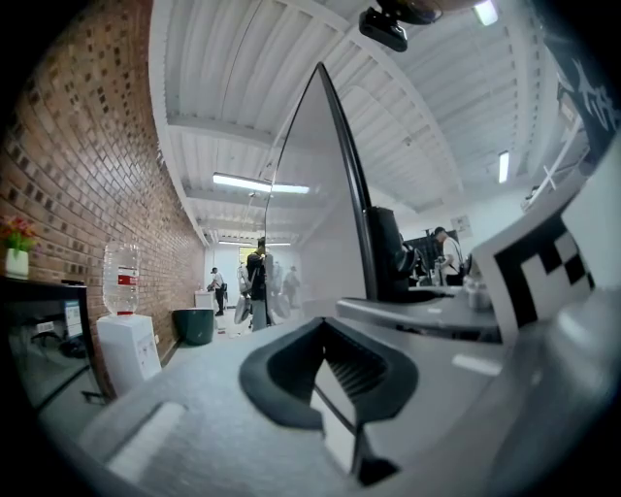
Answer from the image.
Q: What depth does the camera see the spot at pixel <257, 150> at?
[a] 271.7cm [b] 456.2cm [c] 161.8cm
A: [c]
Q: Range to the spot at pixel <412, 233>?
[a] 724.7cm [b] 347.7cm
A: [b]
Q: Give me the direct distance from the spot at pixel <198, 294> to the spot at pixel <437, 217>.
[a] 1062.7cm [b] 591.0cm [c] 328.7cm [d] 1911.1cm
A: [b]
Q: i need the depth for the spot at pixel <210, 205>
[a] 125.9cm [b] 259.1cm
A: [b]
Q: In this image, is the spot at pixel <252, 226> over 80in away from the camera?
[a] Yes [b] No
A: [a]
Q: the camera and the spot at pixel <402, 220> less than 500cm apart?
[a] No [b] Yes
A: [b]
